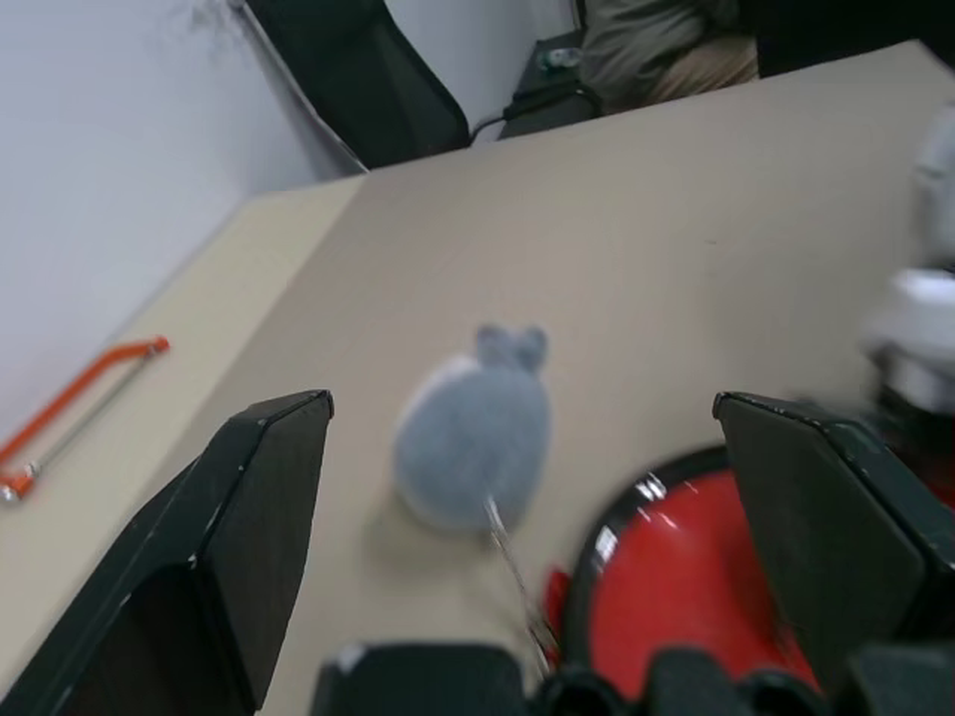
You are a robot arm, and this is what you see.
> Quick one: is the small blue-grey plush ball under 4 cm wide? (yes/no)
No.
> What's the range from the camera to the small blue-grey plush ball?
Approximately 25.0 cm.
